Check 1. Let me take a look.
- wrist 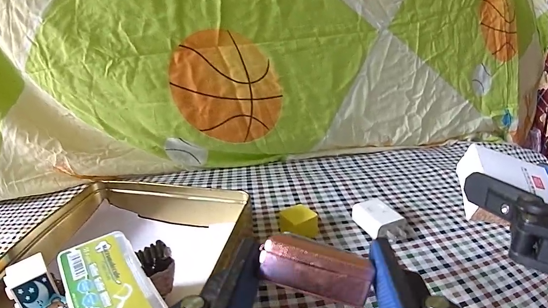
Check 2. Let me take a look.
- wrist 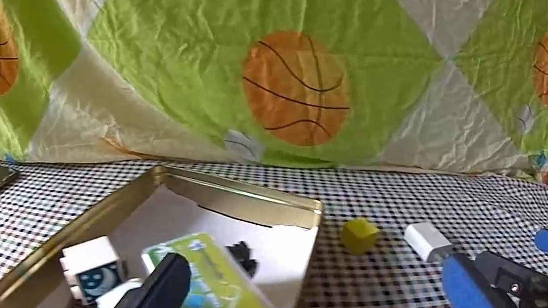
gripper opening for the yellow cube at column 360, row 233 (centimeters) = 4.1
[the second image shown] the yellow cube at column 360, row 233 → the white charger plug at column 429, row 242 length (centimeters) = 7.9
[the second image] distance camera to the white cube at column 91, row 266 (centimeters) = 15.6
